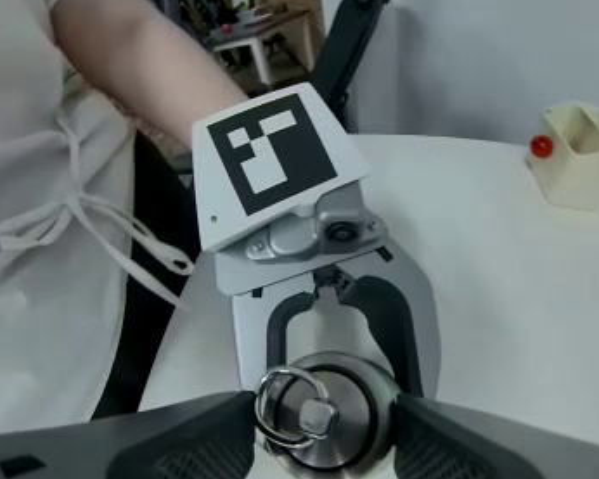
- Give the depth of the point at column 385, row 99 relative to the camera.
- 109.4cm
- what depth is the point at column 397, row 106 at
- 109.9cm
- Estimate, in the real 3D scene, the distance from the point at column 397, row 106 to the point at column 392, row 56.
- 22.9cm
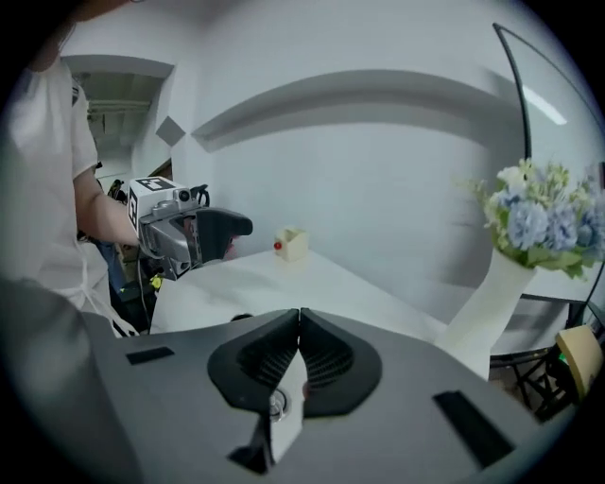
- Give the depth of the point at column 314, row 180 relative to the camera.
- 68.6cm
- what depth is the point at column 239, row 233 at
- 19.7cm
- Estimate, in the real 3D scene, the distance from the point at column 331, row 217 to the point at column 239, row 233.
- 57.5cm
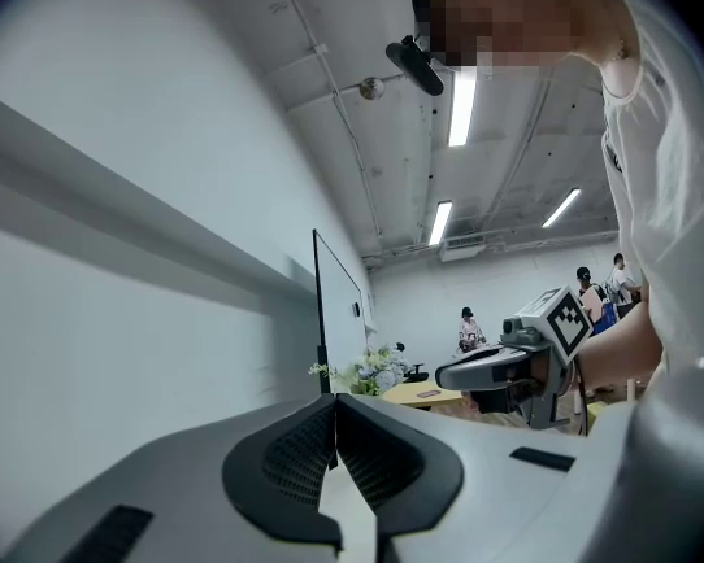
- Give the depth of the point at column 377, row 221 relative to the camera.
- 344.3cm
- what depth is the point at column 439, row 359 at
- 413.5cm
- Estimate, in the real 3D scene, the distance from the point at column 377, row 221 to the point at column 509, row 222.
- 339.8cm
